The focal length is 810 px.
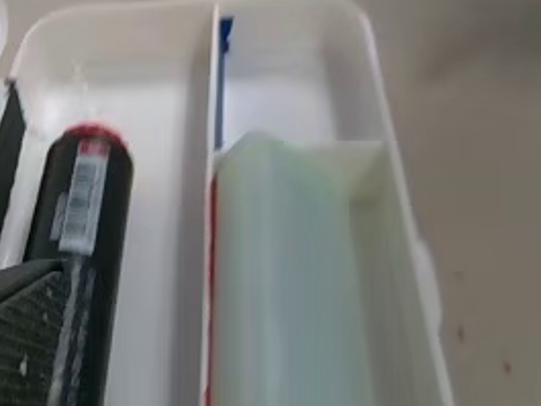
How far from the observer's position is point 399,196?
16.1cm

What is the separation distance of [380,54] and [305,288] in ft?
0.307

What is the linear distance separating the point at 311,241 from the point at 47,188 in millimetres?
56

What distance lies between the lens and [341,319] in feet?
0.481

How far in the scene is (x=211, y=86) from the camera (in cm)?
19.1

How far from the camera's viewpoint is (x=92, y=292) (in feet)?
0.492

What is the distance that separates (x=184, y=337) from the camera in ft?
0.514

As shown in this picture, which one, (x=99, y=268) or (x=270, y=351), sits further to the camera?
(x=99, y=268)

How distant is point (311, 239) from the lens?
6.16 inches

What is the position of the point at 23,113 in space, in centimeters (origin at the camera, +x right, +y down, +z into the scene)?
(-5.8, -2.1, 19.1)

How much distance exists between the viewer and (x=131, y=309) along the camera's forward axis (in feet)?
0.531

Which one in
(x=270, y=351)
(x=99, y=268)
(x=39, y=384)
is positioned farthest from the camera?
(x=99, y=268)

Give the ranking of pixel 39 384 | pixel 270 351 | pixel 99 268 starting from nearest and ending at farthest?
pixel 39 384 < pixel 270 351 < pixel 99 268

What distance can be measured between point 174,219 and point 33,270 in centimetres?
8.2

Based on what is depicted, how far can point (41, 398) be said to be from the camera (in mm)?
94

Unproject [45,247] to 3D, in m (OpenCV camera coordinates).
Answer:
(-0.043, 0.009, 0.156)

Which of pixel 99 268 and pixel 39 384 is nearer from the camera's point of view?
pixel 39 384

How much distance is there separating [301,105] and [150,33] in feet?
0.150

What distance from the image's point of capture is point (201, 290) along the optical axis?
0.164 metres

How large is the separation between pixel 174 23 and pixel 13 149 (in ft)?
0.191

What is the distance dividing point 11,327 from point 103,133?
10.1 centimetres

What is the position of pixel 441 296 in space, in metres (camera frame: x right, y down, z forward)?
(0.035, 0.019, 0.162)
